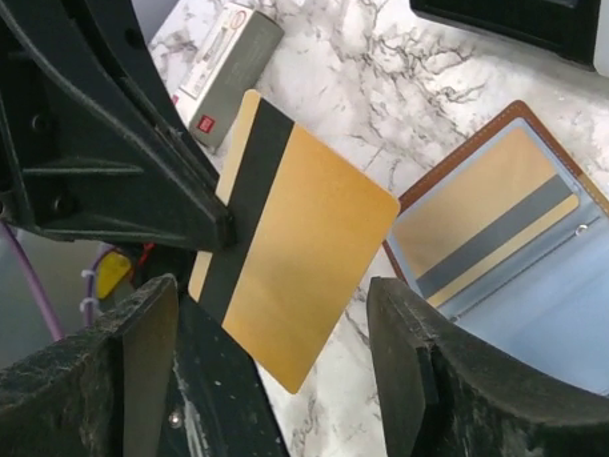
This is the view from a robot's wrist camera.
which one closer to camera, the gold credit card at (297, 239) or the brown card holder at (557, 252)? The gold credit card.
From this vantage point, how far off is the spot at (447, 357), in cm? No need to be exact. Maybe 9 centimeters.
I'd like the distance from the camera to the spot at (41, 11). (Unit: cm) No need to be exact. 18 centimeters from the camera.
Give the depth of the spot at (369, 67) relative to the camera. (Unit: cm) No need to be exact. Around 38 centimeters.
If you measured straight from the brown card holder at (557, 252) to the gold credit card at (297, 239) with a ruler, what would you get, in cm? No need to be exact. Around 14 centimeters.
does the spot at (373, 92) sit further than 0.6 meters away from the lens no
